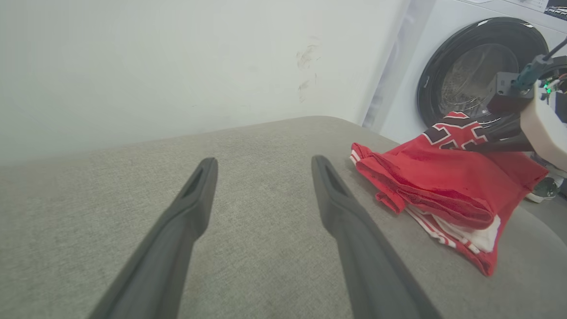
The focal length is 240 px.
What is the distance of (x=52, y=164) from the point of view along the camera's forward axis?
24.6 centimetres

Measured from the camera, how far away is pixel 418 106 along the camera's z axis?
104.8 centimetres

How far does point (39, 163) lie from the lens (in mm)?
243

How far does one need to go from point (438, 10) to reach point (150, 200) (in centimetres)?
113.2

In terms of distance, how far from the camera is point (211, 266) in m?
0.178

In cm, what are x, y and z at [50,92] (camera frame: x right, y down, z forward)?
(-38.1, -11.0, 35.9)

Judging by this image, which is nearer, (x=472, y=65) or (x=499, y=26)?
(x=499, y=26)

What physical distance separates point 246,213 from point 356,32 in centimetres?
81.4

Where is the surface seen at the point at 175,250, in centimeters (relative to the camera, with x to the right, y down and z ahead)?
(-3.0, 2.5, 6.6)

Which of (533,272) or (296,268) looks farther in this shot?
(533,272)

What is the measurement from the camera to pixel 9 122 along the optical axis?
0.341m

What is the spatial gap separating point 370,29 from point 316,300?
943mm

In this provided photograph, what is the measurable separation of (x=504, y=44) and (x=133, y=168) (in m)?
1.252

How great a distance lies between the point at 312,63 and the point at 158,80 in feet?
1.517

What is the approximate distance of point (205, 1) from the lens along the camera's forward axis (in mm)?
448

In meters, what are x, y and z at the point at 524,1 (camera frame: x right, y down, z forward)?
(0.850, -0.552, 0.775)

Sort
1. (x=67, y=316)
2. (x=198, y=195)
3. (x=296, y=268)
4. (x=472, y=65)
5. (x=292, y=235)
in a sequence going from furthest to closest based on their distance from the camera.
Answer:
1. (x=472, y=65)
2. (x=292, y=235)
3. (x=296, y=268)
4. (x=67, y=316)
5. (x=198, y=195)

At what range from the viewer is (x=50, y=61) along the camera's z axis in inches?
13.41

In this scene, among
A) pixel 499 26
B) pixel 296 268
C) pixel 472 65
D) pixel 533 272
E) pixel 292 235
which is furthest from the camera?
pixel 472 65

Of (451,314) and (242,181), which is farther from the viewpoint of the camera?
(242,181)

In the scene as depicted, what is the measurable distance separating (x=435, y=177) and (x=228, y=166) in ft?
0.845

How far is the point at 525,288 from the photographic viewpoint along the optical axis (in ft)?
0.805

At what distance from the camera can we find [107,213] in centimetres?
19.7
